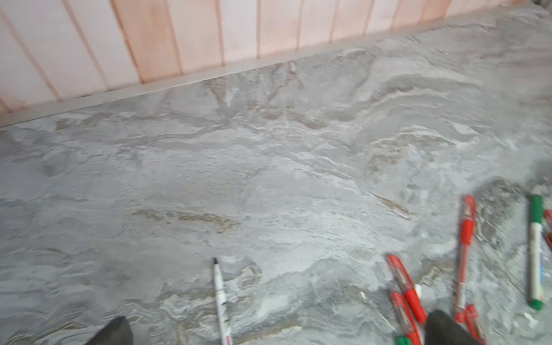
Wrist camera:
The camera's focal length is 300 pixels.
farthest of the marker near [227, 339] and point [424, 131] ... point [424, 131]
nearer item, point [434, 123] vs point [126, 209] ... point [126, 209]
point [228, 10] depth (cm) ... 43.4
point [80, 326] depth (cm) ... 28.9
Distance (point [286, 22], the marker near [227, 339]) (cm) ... 43.3
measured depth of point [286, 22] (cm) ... 48.4
